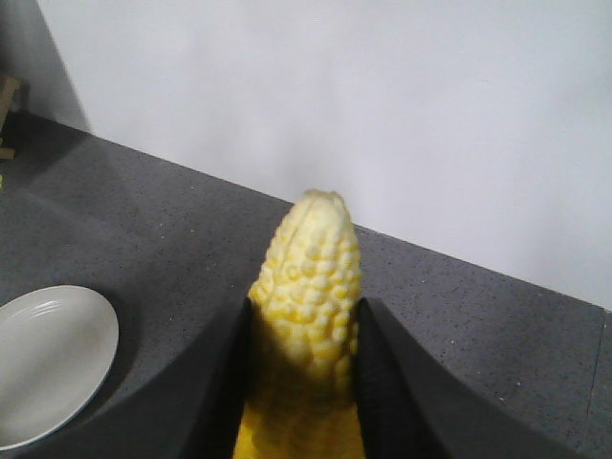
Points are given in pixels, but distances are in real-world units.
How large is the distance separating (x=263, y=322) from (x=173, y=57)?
0.601m

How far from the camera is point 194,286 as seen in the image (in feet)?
2.007

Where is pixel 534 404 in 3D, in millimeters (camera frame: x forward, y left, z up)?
(470, -221, -189)

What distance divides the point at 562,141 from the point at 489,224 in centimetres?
13.4

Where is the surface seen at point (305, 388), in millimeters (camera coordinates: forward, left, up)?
(106, 1, -39)

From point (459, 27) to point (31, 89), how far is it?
31.18 inches

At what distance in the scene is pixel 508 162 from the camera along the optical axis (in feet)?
1.574

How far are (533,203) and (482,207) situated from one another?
5.3 cm

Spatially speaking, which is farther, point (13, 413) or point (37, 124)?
point (37, 124)

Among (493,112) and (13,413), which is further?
(13,413)

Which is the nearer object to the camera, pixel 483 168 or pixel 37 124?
pixel 483 168

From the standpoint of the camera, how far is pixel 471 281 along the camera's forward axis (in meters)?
0.577

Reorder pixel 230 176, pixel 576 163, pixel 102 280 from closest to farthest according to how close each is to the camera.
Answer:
pixel 576 163, pixel 102 280, pixel 230 176

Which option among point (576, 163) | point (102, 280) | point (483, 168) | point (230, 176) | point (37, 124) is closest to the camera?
point (576, 163)

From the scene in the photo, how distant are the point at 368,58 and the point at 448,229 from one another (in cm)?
22.9

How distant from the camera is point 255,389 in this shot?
0.108 meters

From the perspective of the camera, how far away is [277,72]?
0.558 m

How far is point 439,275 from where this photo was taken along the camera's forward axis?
0.586 m

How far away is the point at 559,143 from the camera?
17.35 inches

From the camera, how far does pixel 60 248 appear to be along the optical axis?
68.8cm

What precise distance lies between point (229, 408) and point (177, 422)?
0.021m

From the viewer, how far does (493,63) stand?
1.397 ft

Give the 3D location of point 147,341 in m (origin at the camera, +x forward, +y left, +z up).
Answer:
(0.562, 0.191, -0.152)
